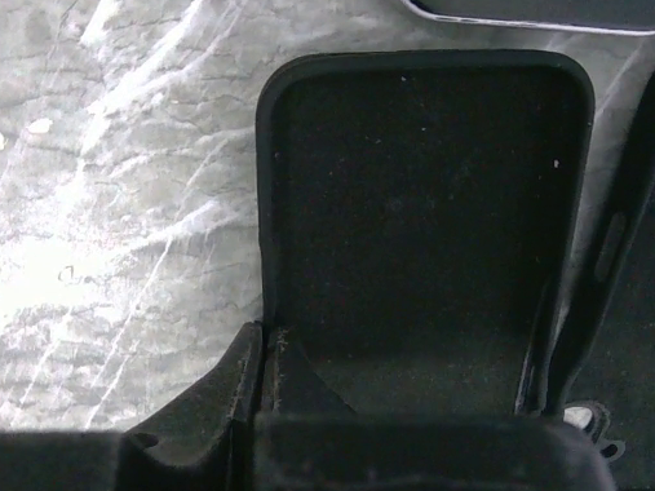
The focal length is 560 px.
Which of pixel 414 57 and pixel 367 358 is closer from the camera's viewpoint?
pixel 414 57

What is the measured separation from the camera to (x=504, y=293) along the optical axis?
0.509 feet

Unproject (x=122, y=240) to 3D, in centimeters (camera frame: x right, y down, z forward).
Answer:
(-5.1, -0.1, 13.6)

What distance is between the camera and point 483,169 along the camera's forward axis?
0.139m

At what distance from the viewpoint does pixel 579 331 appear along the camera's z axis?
16.6 centimetres

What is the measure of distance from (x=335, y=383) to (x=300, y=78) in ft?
0.278

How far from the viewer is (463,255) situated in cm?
14.9

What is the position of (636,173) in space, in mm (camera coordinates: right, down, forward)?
(78, -18, 147)

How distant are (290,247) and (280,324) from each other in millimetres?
22

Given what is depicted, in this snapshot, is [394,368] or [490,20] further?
[394,368]

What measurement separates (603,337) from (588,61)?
79 mm

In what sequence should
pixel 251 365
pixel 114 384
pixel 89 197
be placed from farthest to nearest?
pixel 114 384
pixel 89 197
pixel 251 365

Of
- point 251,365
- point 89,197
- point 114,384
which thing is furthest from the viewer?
point 114,384

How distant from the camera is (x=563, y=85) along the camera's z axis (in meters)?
0.134

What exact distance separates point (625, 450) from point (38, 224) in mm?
194

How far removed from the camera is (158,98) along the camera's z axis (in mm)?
124

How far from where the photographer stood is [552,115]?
13.6cm

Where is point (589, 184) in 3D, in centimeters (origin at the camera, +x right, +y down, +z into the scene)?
(6.8, -1.6, 15.2)

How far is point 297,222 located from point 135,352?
0.058m

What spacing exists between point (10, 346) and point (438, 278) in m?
0.115

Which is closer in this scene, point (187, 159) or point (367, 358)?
point (187, 159)

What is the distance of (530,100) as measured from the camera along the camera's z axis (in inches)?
5.28

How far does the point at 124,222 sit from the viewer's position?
0.441 feet
